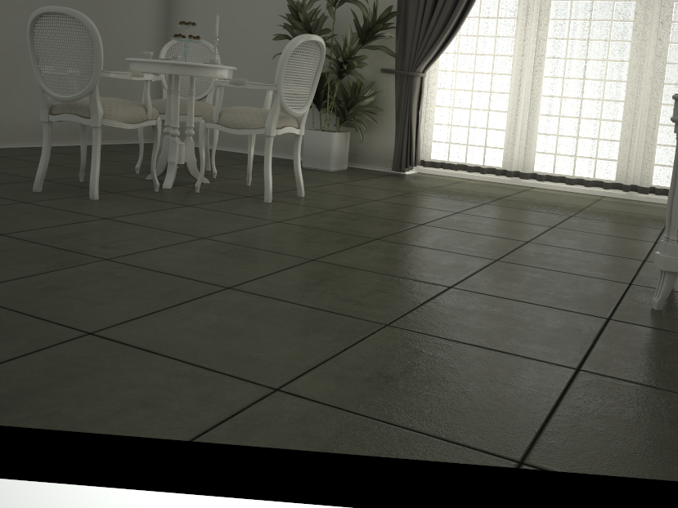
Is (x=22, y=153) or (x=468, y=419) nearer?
(x=468, y=419)

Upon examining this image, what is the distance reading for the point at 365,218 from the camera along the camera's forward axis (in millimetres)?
4187

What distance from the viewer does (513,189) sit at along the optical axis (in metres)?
6.14

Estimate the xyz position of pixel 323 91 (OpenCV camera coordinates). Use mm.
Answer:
(-145, -1499, 6544)

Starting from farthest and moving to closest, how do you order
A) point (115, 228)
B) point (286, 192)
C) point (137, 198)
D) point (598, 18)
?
point (598, 18)
point (286, 192)
point (137, 198)
point (115, 228)

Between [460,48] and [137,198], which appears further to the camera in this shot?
[460,48]

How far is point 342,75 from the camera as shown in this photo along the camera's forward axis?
6236mm

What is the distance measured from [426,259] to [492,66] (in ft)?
11.3

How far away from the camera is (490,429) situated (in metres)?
1.64

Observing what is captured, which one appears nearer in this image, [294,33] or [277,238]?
[277,238]

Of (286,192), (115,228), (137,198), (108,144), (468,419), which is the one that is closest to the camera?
(468,419)

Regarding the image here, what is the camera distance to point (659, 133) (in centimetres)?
564

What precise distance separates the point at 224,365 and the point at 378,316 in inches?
25.5

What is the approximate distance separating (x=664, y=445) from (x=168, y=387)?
1119 mm

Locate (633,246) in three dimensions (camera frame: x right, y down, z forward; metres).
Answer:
(1.62, -0.04, 3.94)

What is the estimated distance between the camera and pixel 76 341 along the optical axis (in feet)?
6.49

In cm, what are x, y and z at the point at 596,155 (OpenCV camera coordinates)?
(213, -81, 586)

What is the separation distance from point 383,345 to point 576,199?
4.15 meters

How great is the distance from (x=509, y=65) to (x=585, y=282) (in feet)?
11.4

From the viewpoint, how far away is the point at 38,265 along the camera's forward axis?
2.70 meters

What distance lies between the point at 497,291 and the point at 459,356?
2.59 feet

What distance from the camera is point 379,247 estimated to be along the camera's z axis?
342 centimetres

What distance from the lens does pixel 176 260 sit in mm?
2900
